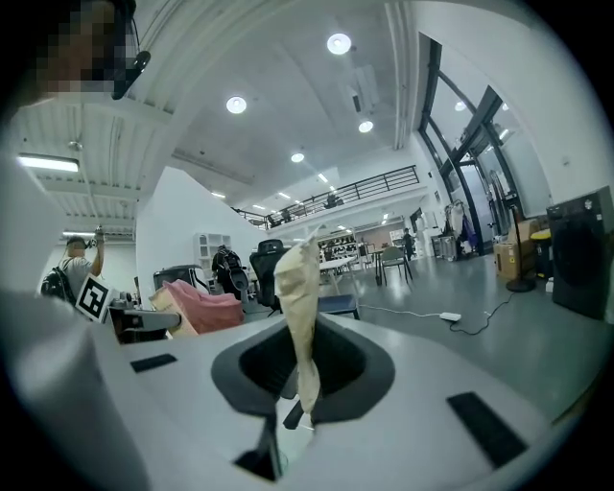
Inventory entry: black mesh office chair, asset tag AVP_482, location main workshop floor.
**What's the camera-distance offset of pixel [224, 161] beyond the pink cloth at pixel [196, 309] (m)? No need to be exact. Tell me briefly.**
It's 4.4 m deeper.

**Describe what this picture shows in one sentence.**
A fisheye view of a large, bright indoor workspace with chairs, tables, people in the background and tall windows, with a crumpled cream-coloured item held upright by a gripper in the foreground.

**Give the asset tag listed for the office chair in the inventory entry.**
The asset tag listed is AVP_482.

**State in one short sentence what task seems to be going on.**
A gripper seems to be holding up a crumpled cream-coloured item.

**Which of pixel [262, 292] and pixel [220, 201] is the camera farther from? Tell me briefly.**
Looks like pixel [220, 201].

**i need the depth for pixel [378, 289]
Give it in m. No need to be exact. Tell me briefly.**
Its depth is about 2.5 m.

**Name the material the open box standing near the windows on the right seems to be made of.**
Brown cardboard.

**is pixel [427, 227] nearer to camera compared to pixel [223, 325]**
No

